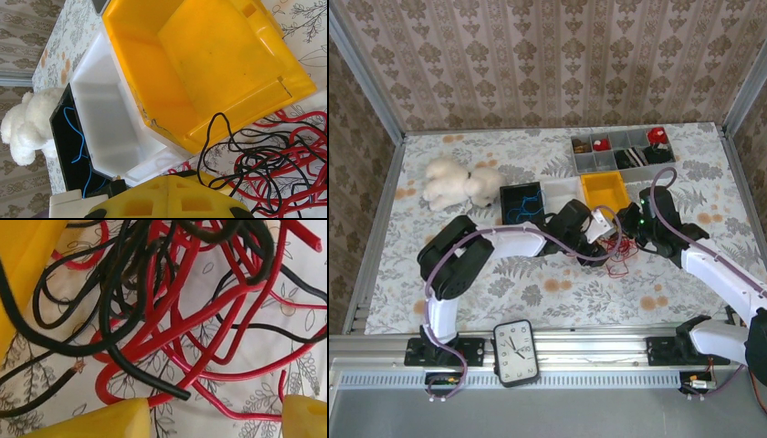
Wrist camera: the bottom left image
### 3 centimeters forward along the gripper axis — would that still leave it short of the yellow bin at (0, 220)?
No.

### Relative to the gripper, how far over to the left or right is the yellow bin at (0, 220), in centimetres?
left 5.9

